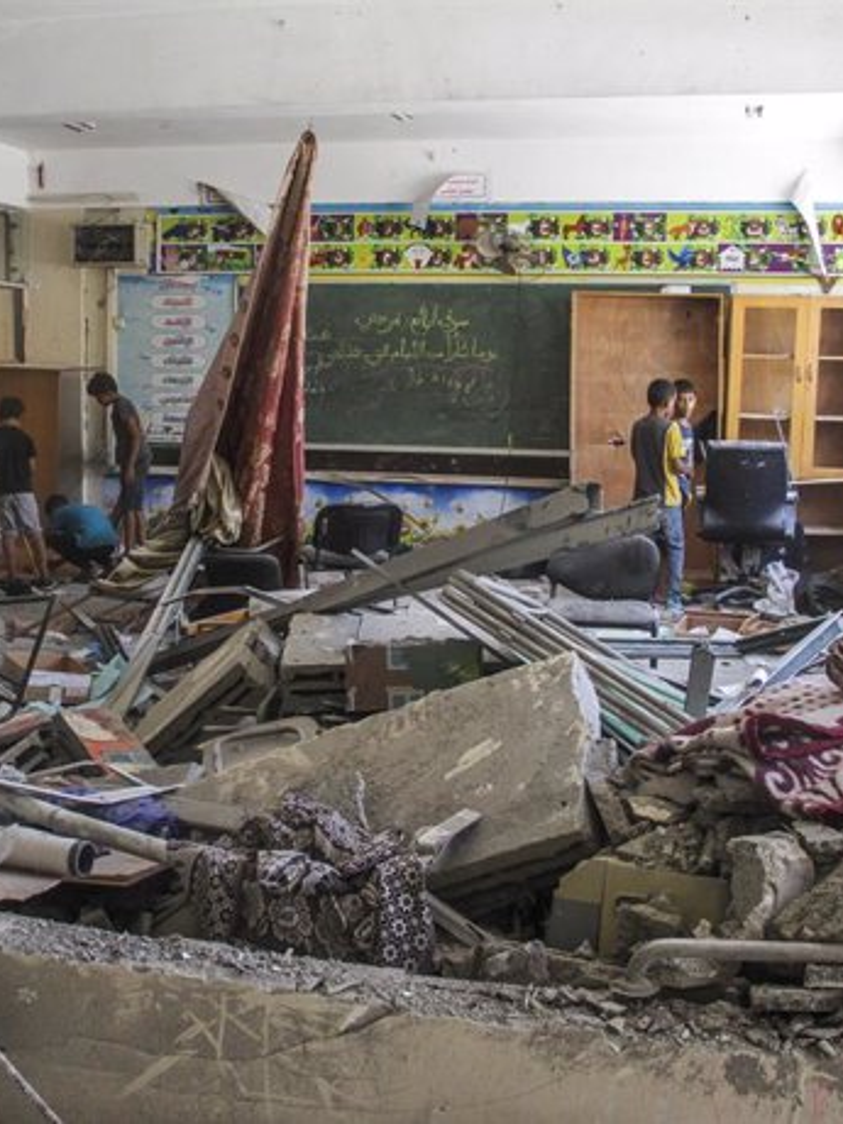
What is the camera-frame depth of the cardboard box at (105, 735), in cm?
507.8
